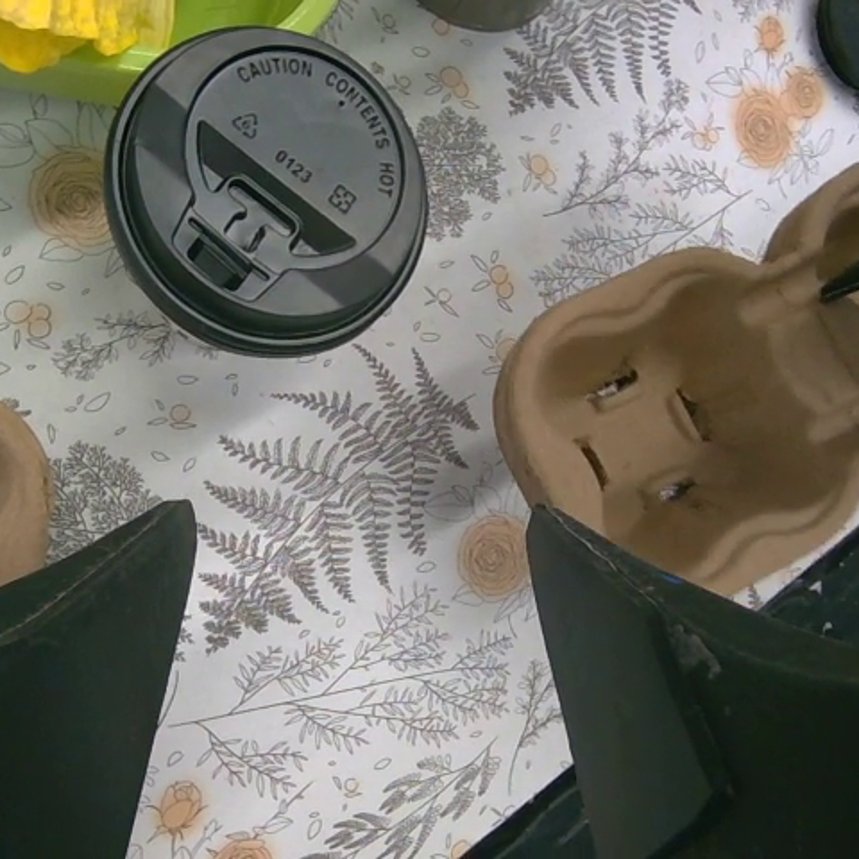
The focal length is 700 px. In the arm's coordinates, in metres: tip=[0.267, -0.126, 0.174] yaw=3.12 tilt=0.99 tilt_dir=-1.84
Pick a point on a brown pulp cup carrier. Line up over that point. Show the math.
Brown pulp cup carrier: pixel (689, 403)
Where the gripper would land: (237, 501)
Offset right in the picture ≈ 0.149 m
Offset up in the picture ≈ 0.038 m
Picture right, in the arm's axes = (cos(yaw), sin(yaw)) = (cos(3.12), sin(3.12)) = (-1.000, 0.022)
Picture up, in the arm's axes = (-sin(yaw), cos(yaw)) = (-0.022, -1.000)
Move = offset right × picture right + offset up × picture up = 0.149 × (-1.000, 0.022) + 0.038 × (-0.022, -1.000) = (-0.150, -0.035) m
Target = tip + move = (0.267, -0.126) + (-0.150, -0.035) = (0.117, -0.161) m
Length of the move = √((-0.150)² + (-0.035)²) = 0.154 m
Lined up to begin with (within 0.02 m)? 0.154 ≥ 0.02, so no
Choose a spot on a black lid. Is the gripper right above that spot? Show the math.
Black lid: pixel (267, 204)
Where the gripper would land: (237, 501)
Offset right in the picture ≈ -0.015 m, ignoring height (the point only appears right of the landing spot because of the viewpoint)
Offset up in the picture ≈ 0.081 m
Picture right, in the arm's axes = (cos(yaw), sin(yaw)) = (cos(3.12), sin(3.12)) = (-1.000, 0.022)
Picture up, in the arm's axes = (-sin(yaw), cos(yaw)) = (-0.022, -1.000)
Move = offset right × picture right + offset up × picture up = -0.015 × (-1.000, 0.022) + 0.081 × (-0.022, -1.000) = (0.013, -0.081) m
Target = tip + move = (0.267, -0.126) + (0.013, -0.081) = (0.280, -0.207) m
Length of the move = √(0.013² + (-0.081)²) = 0.082 m
Lined up (within 0.02 m)? 0.082 ≥ 0.02, so no
